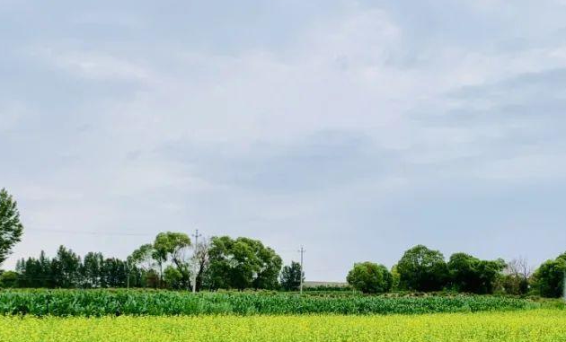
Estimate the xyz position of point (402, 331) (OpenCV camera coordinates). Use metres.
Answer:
(3.53, 4.76, 19.66)

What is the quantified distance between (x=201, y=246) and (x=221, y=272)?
3873 millimetres

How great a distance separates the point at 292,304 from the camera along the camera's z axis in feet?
116

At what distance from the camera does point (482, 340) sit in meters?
18.3

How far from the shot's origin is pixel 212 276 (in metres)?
77.3

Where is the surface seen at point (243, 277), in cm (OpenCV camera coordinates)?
(-460, 1257, 7761)

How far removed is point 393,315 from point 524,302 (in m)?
18.9

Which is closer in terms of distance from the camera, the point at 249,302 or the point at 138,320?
the point at 138,320

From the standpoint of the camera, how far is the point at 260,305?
33781 millimetres

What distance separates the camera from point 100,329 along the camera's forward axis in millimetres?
17096

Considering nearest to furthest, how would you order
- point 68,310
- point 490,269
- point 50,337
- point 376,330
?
1. point 50,337
2. point 376,330
3. point 68,310
4. point 490,269

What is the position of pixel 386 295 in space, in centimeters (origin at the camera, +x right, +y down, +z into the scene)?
(805, 975, 5191)

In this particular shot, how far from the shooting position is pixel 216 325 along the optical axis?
20.7 m

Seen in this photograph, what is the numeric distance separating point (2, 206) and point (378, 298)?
3985 cm

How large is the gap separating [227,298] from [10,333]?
18048 millimetres

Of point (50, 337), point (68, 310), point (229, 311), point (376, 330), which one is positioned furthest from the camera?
point (229, 311)

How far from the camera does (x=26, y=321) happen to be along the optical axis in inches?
778

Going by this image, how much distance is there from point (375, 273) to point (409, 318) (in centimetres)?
4631

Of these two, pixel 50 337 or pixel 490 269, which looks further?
pixel 490 269

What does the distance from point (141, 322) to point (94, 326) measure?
236cm

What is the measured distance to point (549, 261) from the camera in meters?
60.5

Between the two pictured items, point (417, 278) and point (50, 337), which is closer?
point (50, 337)

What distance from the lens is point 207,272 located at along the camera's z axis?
77.8 meters
